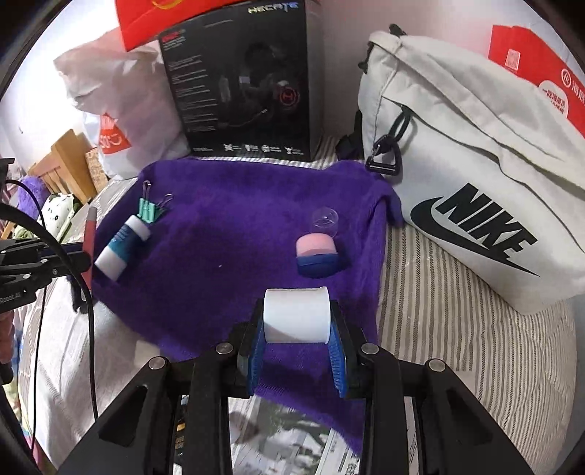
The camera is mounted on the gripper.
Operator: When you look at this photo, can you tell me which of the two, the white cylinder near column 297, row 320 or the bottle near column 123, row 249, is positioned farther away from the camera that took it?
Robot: the bottle
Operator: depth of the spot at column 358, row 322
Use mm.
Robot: 144 mm
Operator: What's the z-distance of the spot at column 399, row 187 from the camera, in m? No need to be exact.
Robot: 0.19 m
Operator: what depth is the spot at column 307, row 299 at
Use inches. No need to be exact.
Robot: 4 in
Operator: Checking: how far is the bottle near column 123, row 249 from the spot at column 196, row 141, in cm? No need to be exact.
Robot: 21 cm
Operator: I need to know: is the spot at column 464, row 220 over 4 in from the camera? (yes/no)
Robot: yes
